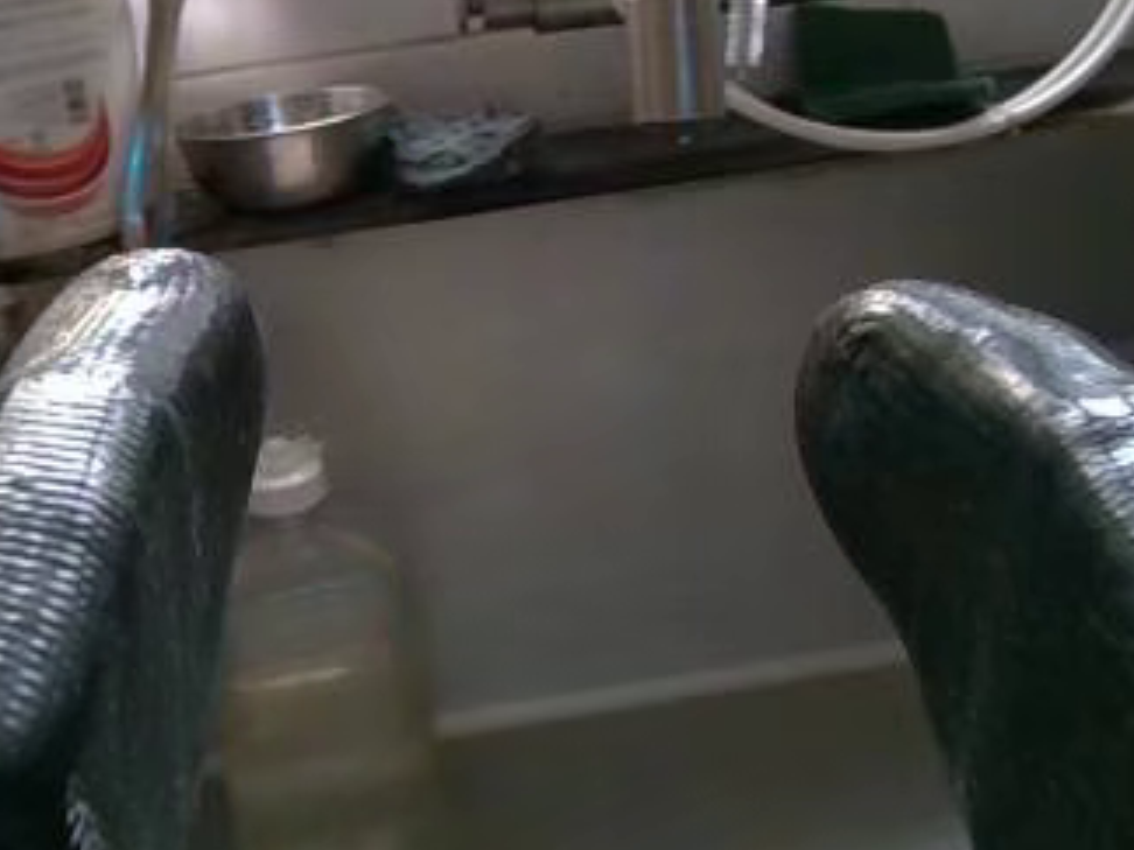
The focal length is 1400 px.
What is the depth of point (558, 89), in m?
0.55
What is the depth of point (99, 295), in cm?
8.7
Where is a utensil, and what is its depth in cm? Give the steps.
Position in the image: (278, 152)
Edge pixels: (190, 164), (384, 137)
Size in the image = √((384 - 190)² + (164 - 137)²) = 196 px
Physical size ≈ 7.3 cm
Depth = focal length × physical size / size in the image = 1400 × 7.3 / 196 = 52.1 cm
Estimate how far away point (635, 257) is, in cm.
53.7
